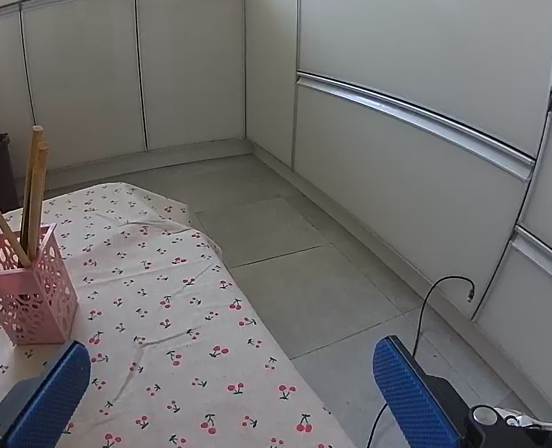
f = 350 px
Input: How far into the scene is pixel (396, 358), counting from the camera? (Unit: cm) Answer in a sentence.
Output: Pixel (396, 358) sits about 9.6 centimeters away.
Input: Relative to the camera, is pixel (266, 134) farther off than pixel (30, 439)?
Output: yep
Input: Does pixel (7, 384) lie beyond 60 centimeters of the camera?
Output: nope
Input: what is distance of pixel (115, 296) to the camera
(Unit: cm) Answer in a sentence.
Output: I'd estimate 36.3 centimeters.
